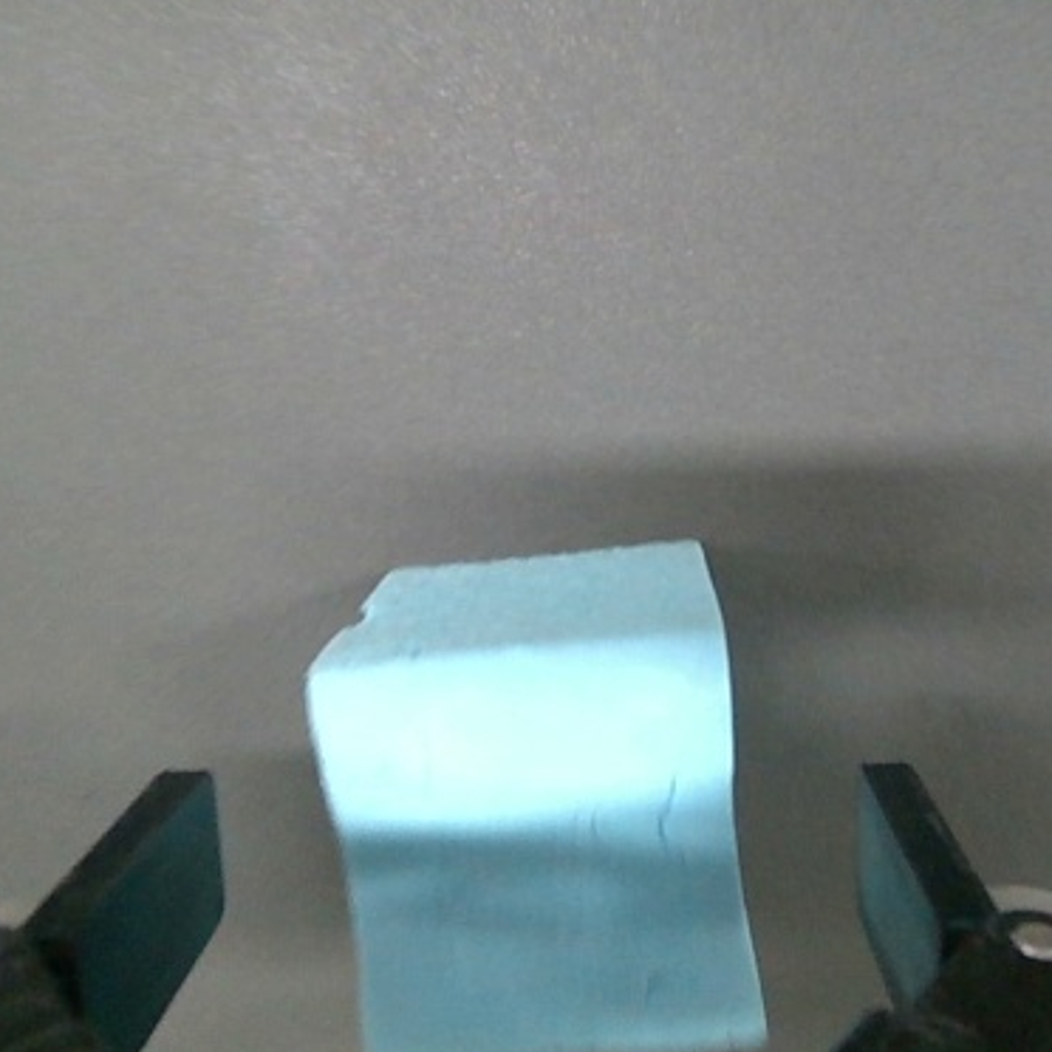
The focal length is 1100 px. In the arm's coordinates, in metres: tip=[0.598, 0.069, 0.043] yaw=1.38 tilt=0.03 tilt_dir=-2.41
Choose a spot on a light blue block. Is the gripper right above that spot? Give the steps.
Light blue block: at (524, 722)
Going straight down, the gripper lands at: (542, 839)
Offset right in the image ~ 0.000 m
Offset up in the image ~ 0.025 m
Image right, in the arm's axes = (cos(yaw), sin(yaw)) = (cos(1.38), sin(1.38)) = (0.190, 0.982)
Image up, in the arm's axes = (-sin(yaw), cos(yaw)) = (-0.982, 0.190)
Move = offset right * image right + offset up * image up = 0.000 * (0.190, 0.982) + 0.025 * (-0.982, 0.190) = (-0.025, 0.005) m
New position = tip + move = (0.598, 0.069) + (-0.025, 0.005) = (0.573, 0.074) m
Distance to move = sqrt((-0.025)**2 + 0.005**2) = 0.025 m
Lined up (within 0.02 m)? 0.025 >= 0.02, so no
